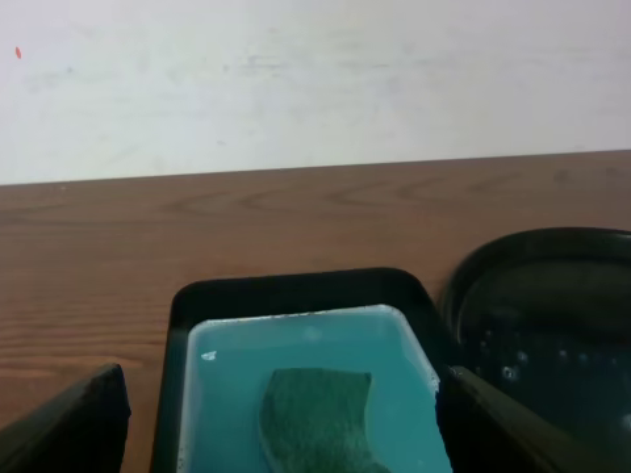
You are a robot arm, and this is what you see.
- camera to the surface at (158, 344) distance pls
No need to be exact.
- Maybe 32 cm.
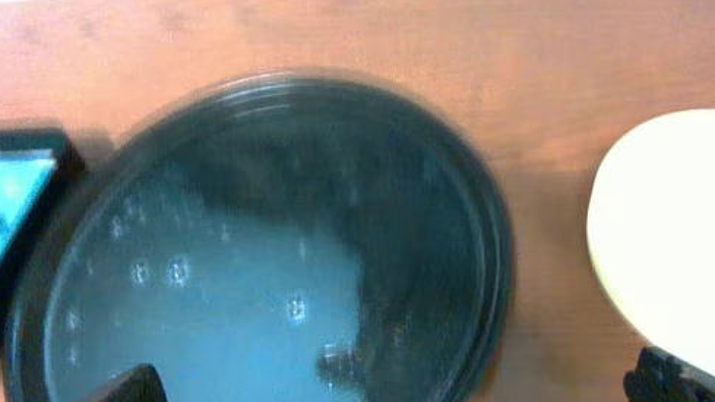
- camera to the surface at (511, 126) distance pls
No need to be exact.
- Maybe 40 cm.
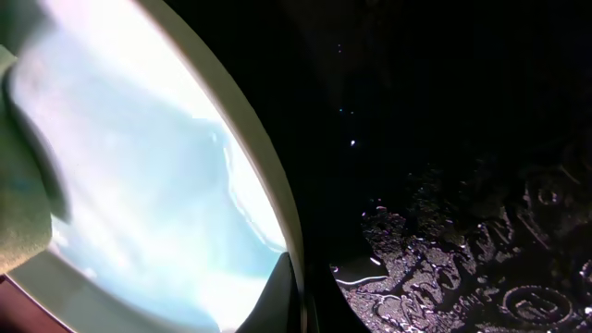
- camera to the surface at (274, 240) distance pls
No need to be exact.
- Maybe 10 cm.
